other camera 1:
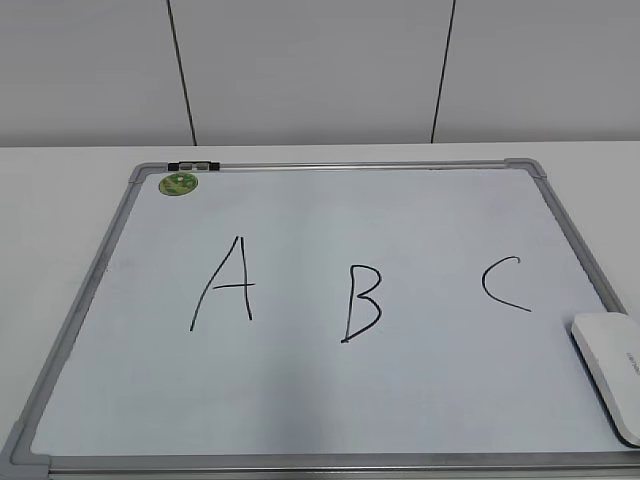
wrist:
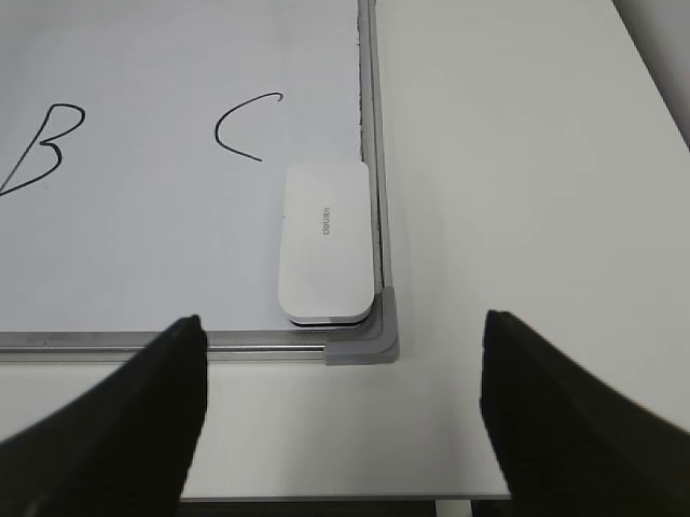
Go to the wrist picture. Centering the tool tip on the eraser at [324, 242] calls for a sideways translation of 8 millimetres left.
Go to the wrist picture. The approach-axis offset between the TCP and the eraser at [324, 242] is 214 millimetres.
